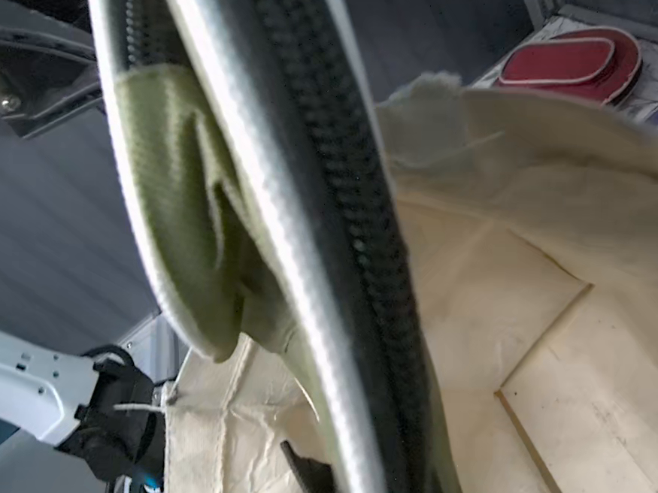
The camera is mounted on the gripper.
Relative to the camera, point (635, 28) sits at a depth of 61 centimeters.
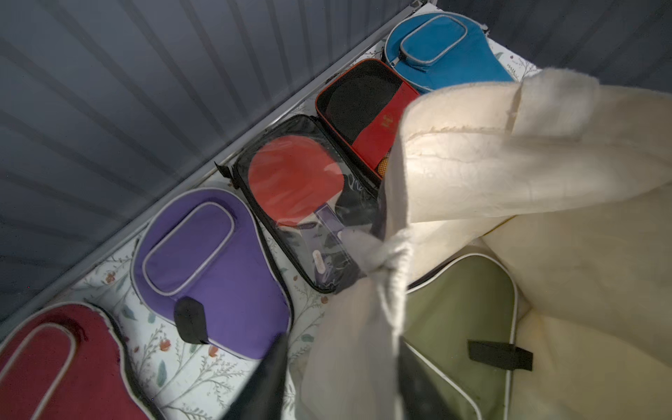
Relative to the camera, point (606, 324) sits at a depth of 21 centimeters.
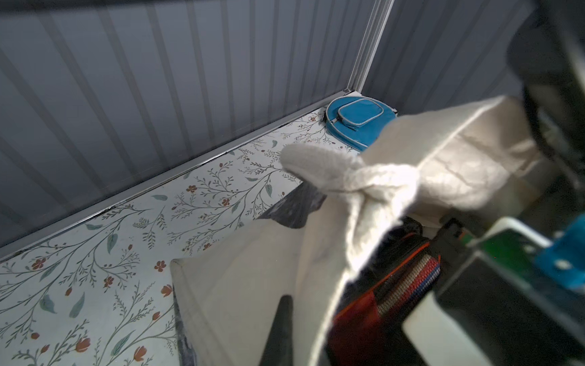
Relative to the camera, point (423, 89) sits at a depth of 65 centimeters.
